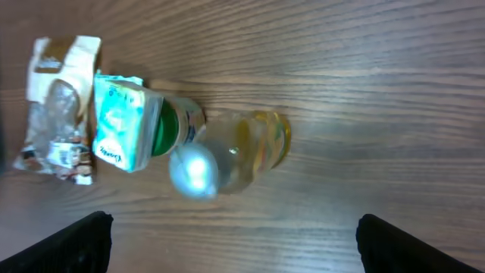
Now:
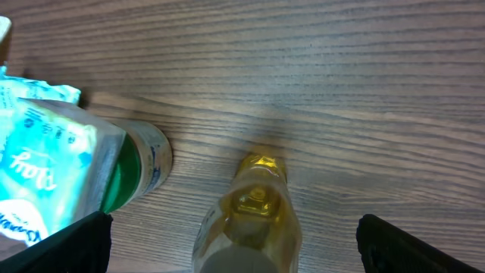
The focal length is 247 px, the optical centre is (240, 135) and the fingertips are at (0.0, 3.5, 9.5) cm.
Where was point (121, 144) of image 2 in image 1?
[161, 104]
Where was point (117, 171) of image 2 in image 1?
[161, 123]
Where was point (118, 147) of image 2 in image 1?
[159, 106]
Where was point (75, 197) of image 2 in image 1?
[136, 134]
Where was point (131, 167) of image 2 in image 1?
[171, 122]
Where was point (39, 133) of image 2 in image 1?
[116, 98]
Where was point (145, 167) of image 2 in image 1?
[182, 124]
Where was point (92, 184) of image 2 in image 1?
[145, 128]
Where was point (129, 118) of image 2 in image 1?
[175, 96]
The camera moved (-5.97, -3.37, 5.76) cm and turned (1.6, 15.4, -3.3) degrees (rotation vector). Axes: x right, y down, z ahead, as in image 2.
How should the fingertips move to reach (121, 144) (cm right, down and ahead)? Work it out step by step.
In image 1: (161, 104)
Lens distortion: small
With the camera's turn undone = (161, 104) rotated by (-1.6, -15.4, 3.3) degrees = (81, 100)
Parallax in y = 100 − 144 = -44 px
Pixels from centre = 100 − 135 = -35 px
Depth = (focal length × move down − pixels from centre × move ahead) / parallax = (247 × (-3.37) − (-35) × 5.76) / (-44) = (-832.39 − (-201.6)) / (-44) = -630.79 / (-44) = 14.3 cm
Right of the camera = (x − centre x) × depth / focal length = (121 − 240) × 14.3 / 247 = -6.9 cm
Down from the camera = (y − centre y) × depth / focal length = (144 − 135) × 14.3 / 247 = 0.5 cm
Offset = (right, down, depth) − fingertips = (-6.9, 0.5, 14.3) − (0.0, 3.5, 9.5) = (-6.9, -3.0, 4.8) cm
If I closed now, would that point be between the fingertips? no
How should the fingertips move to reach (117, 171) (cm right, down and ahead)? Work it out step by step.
In image 1: (161, 123)
Lens distortion: small
With the camera's turn undone = (161, 123) rotated by (-1.6, -15.4, 3.3) degrees = (80, 122)
Parallax in y = 122 − 171 = -49 px
Pixels from centre = 122 − 135 = -13 px
Depth = (focal length × move down − pixels from centre × move ahead) / parallax = (247 × (-3.37) − (-13) × 5.76) / (-49) = (-832.39 − (-74.88)) / (-49) = -757.51 / (-49) = 15.5 cm
Right of the camera = (x − centre x) × depth / focal length = (117 − 240) × 15.5 / 247 = -7.7 cm
Down from the camera = (y − centre y) × depth / focal length = (171 − 135) × 15.5 / 247 = 2.3 cm
Offset = (right, down, depth) − fingertips = (-7.7, 2.3, 15.5) − (0.0, 3.5, 9.5) = (-7.7, -1.2, 6.0) cm
If I closed now, would that point be between the fingertips? no
